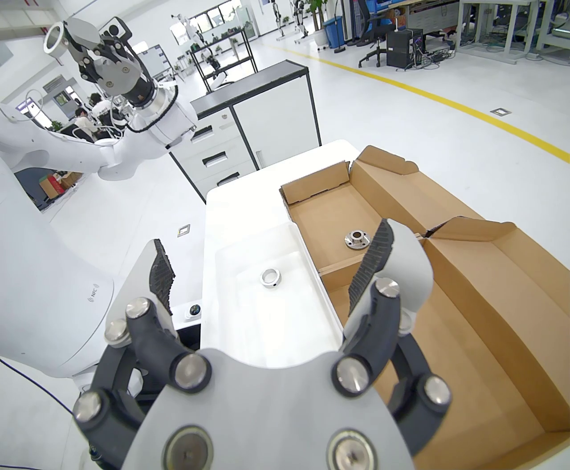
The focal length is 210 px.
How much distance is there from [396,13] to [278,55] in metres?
2.73

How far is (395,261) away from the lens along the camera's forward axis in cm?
7.9

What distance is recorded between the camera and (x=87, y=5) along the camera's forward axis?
435.5 centimetres

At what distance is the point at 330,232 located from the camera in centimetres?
54.5

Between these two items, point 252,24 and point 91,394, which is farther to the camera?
point 252,24

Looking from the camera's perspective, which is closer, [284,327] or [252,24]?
[284,327]

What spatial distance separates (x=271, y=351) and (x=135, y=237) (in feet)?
7.24

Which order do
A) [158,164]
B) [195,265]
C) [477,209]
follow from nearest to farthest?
[477,209], [195,265], [158,164]

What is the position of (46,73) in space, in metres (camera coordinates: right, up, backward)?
(-5.555, 3.747, -4.777)

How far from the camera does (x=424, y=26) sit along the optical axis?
2763mm

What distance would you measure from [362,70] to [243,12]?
4.12m

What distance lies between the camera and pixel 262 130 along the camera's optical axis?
1026 millimetres

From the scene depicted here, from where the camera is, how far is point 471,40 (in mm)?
2764

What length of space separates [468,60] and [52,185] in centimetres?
622.8

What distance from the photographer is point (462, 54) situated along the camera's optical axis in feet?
8.62

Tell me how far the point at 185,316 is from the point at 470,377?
2.959ft

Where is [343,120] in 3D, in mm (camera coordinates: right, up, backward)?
(788, 1219, -2427)

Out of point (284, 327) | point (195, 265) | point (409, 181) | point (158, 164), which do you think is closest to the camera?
point (284, 327)

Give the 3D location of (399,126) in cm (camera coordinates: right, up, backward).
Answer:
(121.1, 96.3, -200.5)

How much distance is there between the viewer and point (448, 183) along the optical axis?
4.595ft

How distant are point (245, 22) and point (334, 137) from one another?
5431 millimetres

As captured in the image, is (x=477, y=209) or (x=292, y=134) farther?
(x=477, y=209)

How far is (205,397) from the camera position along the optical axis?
0.05 m
